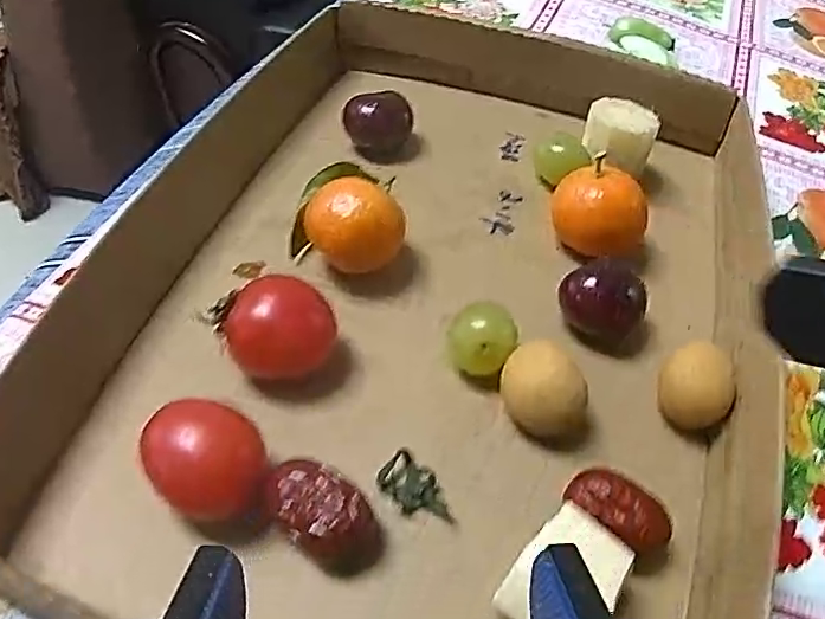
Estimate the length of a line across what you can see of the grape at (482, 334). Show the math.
Physical span ≈ 2.5 cm
Edges: (461, 378), (497, 304)
Span in pixels = √((497 − 461)² + (378 − 304)²) = 82 px
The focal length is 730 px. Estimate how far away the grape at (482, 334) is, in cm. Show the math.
Depth = focal length × physical span ÷ span in pixels = 730 × 2.5 ÷ 82 = 22.3 cm
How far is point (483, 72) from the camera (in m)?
0.330
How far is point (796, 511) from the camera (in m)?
0.203
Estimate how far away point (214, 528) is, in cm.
19.7
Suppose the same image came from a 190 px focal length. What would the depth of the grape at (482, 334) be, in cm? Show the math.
Depth = focal length × physical span ÷ span in pixels = 190 × 2.5 ÷ 82 = 5.8 cm
